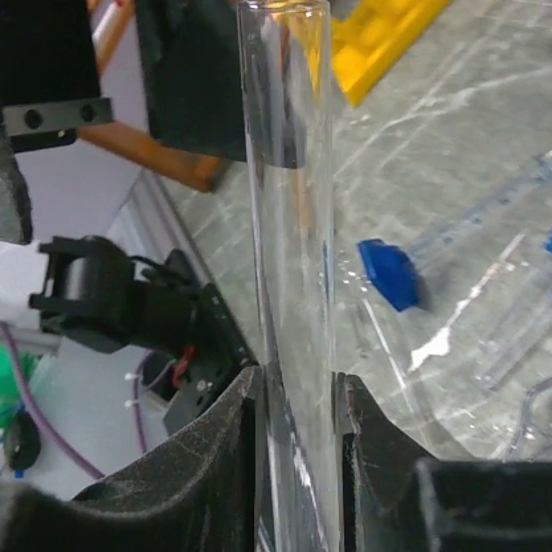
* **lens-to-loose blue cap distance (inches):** 14.0
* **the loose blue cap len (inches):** 2.5
